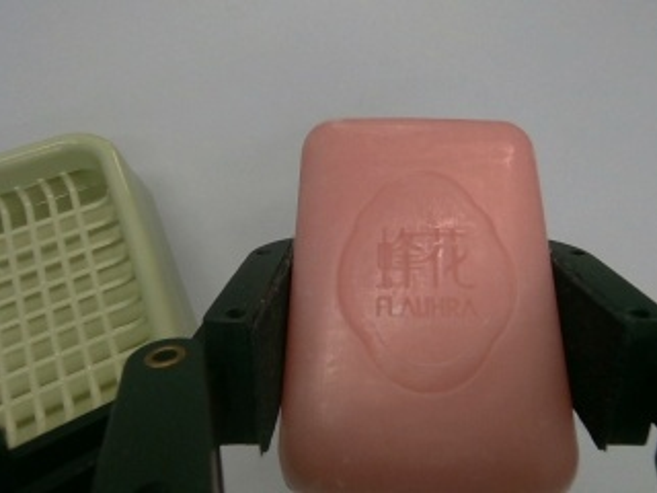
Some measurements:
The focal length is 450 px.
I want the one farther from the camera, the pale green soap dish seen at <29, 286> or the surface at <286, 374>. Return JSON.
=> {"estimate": "pale green soap dish seen at <29, 286>"}
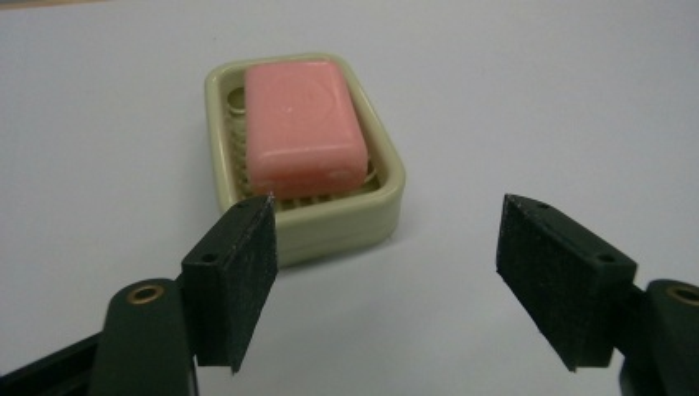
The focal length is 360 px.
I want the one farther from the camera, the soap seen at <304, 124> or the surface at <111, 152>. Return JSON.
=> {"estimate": "surface at <111, 152>"}
